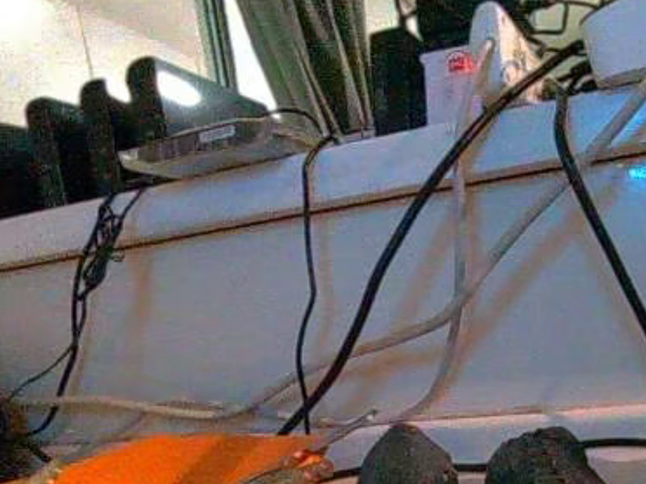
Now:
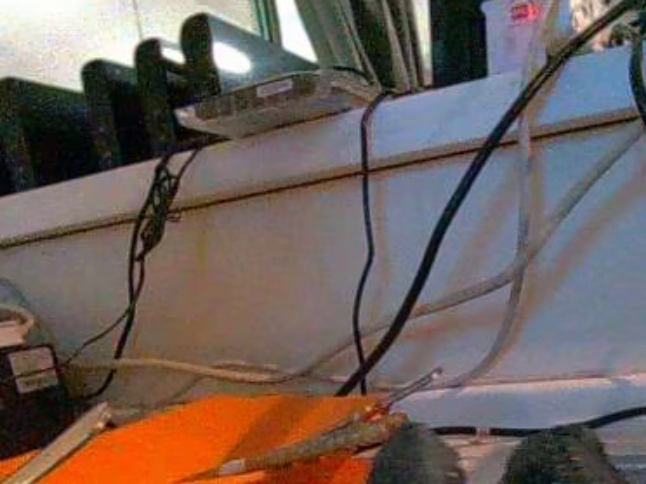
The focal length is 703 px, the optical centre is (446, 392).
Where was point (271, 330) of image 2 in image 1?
[216, 367]
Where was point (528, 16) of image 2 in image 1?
[464, 69]
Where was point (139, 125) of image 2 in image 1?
[85, 163]
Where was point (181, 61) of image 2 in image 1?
[127, 101]
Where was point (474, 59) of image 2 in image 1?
[415, 108]
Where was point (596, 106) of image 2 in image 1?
[526, 156]
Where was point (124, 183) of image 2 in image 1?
[67, 221]
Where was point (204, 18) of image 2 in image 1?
[150, 61]
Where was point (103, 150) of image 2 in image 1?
[47, 186]
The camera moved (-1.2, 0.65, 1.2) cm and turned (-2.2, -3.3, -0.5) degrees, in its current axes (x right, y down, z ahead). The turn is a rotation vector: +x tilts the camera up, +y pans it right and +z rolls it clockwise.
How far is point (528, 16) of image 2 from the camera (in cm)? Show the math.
Same point in image 1: (464, 69)
Lens distortion: small
Corrected for the turn = (464, 69) rotated by (2.2, 3.3, 0.5) degrees = (508, 35)
Shift in x = 508 - 528 = -20 px
Pixels from centre = 508 - 446 = 62 px
Depth = (focal length * move right - pixels from centre * move ahead) / shift = (703 * (-1.2) - 62 * 1.2) / (-20) = (-843.6 - 74.4) / (-20) = -918 / (-20) = 45.9 cm
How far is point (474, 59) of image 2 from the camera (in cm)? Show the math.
Same point in image 1: (415, 108)
Lens distortion: small
Corrected for the turn = (415, 108) rotated by (2.2, 3.3, 0.5) degrees = (458, 76)
Shift in y = 76 - 59 = 17 px
Pixels from centre = 76 - 392 = -316 px
Depth = (focal length * move down - pixels from centre * move ahead) / shift = (703 * 0.65 - (-316) * 1.2) / 17 = (456.95 - (-379.2)) / 17 = 836.15 / 17 = 49.2 cm
